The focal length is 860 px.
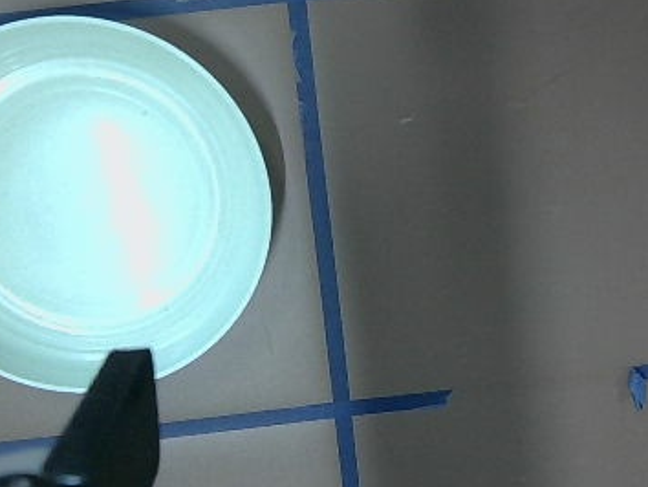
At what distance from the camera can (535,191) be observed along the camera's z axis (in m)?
0.464

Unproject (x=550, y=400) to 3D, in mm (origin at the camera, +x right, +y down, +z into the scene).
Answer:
(131, 90, 504)

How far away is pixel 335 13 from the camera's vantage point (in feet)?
1.419

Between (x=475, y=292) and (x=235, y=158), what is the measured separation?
0.505 feet

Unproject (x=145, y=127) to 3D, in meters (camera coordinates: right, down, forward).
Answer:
(-0.092, -0.060, 0.443)

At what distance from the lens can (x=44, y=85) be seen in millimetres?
434

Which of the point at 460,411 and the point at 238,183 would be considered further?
the point at 460,411

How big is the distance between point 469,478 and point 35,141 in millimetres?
313

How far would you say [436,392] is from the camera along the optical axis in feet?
1.646

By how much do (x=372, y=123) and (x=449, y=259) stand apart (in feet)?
0.289

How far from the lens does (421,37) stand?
0.437 metres

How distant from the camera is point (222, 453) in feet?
1.679

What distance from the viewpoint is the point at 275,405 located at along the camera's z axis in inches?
19.79

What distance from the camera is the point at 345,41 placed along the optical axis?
437 millimetres

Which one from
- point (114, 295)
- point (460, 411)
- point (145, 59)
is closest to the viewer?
point (145, 59)

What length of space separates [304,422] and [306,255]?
0.333ft

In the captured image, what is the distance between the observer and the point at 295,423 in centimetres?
50.7

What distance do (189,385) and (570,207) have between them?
235 mm

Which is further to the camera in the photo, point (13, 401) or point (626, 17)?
point (13, 401)

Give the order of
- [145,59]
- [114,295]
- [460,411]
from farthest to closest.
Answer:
[460,411], [114,295], [145,59]

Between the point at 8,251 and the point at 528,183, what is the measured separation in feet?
0.924

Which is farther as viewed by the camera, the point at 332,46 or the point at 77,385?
the point at 77,385

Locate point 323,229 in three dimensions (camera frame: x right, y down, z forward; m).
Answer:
(0.000, -0.008, 0.469)
